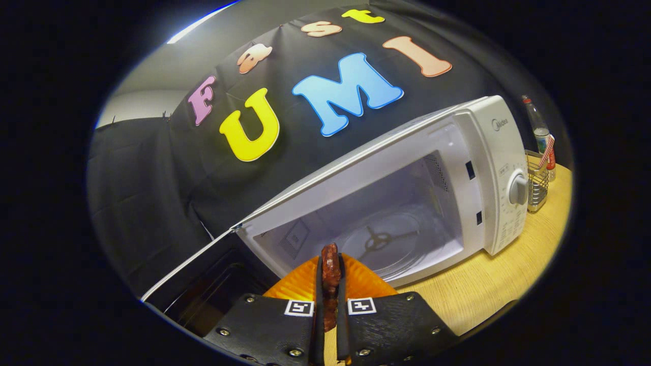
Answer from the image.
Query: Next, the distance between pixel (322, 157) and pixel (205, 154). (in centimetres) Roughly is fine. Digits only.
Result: 60
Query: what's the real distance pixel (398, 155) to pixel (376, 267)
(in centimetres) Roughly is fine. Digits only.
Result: 22
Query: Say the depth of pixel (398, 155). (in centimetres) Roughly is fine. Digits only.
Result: 13
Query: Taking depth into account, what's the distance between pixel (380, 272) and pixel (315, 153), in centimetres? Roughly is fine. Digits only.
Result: 47
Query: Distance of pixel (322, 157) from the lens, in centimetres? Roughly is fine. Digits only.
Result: 56
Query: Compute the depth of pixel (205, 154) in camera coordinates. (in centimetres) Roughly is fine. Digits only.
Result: 64
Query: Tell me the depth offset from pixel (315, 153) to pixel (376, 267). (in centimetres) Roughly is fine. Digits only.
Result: -31
